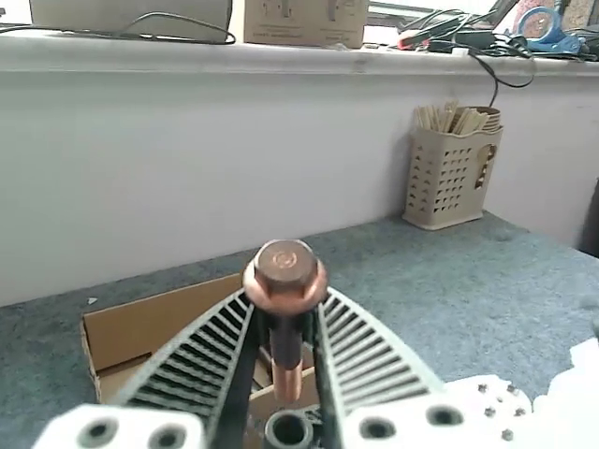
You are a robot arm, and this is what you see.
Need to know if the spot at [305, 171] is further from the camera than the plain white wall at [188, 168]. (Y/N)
Y
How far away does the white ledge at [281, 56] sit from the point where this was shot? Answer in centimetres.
49.7 cm, roughly.
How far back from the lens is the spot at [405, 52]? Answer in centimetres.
The camera is 59.1 cm from the spot at [405, 52].
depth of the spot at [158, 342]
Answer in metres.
0.396 m, roughly.
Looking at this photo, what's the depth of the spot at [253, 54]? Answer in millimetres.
I'd say 476 mm.
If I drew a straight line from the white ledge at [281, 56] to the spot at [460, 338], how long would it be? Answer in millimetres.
About 374 mm, straight-line.
